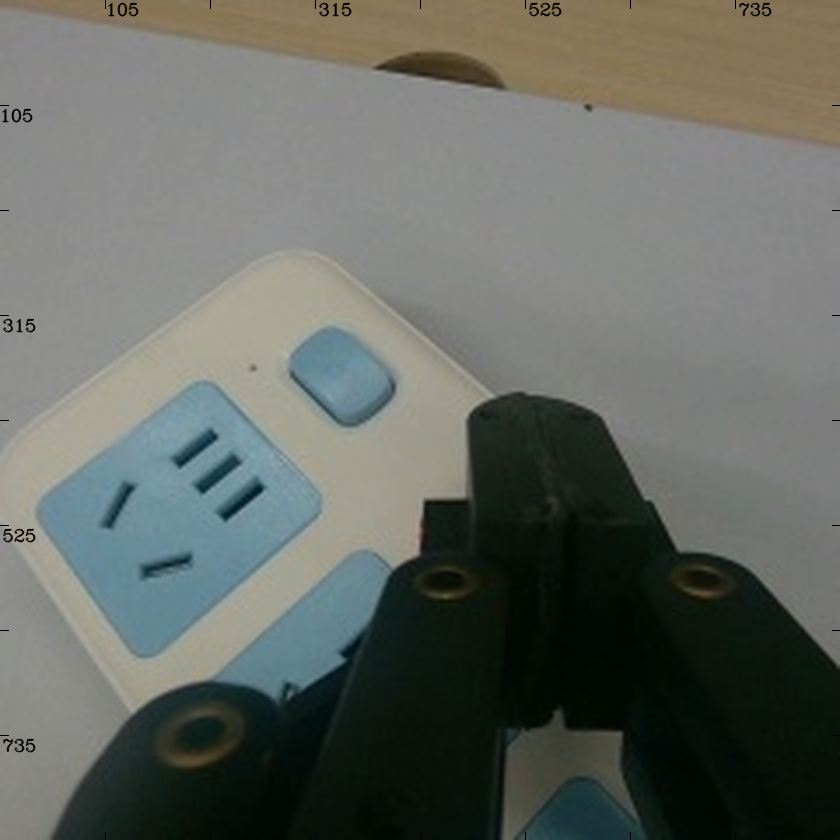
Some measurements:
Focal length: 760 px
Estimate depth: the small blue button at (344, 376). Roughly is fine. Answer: The small blue button at (344, 376) is at a depth of 13 cm.
